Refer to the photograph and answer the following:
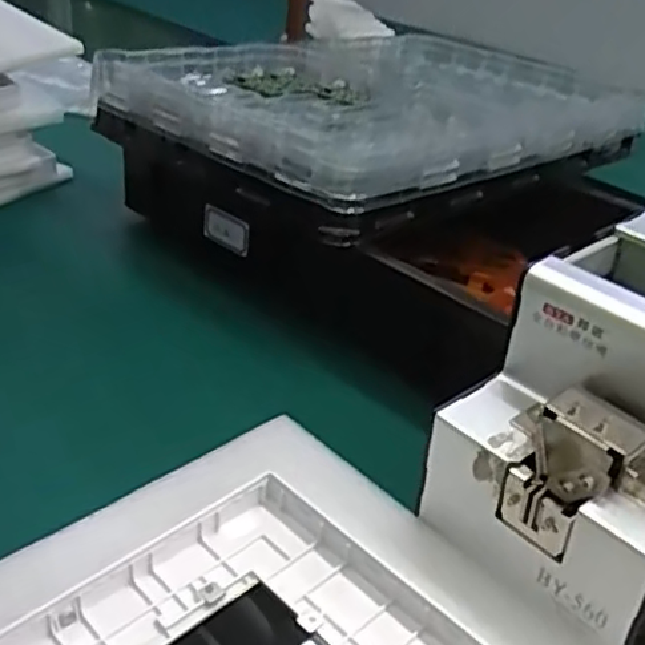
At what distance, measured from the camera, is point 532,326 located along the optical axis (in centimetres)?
42.2

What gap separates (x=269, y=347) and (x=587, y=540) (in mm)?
459

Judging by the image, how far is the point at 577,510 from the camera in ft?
1.221

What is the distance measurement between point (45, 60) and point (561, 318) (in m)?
0.647

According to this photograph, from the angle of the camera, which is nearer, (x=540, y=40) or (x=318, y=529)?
(x=318, y=529)

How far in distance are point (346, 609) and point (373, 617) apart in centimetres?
1.3

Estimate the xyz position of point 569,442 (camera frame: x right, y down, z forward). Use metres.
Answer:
(0.114, 0.055, 0.381)

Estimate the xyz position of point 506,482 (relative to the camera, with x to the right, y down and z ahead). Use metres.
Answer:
(0.088, 0.076, 0.396)

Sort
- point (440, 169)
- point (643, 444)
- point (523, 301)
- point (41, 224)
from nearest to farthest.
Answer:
1. point (643, 444)
2. point (523, 301)
3. point (440, 169)
4. point (41, 224)

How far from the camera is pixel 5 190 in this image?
2.832 ft

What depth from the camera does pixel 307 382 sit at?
78.7 cm

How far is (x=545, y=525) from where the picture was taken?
38.4 centimetres

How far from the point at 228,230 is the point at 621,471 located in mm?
404

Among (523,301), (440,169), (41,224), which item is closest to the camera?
(523,301)

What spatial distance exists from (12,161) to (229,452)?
522mm

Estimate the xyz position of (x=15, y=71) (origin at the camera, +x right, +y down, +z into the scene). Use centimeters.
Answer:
(-32.2, -26.4, 83.6)

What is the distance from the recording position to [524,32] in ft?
4.397

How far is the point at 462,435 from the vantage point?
411 mm

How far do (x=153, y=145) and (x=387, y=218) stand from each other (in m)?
0.239

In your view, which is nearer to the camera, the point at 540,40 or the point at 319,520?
the point at 319,520

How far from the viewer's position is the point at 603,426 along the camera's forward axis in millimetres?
379

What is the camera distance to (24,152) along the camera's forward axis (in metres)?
0.864

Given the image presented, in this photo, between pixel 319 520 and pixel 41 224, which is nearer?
pixel 319 520
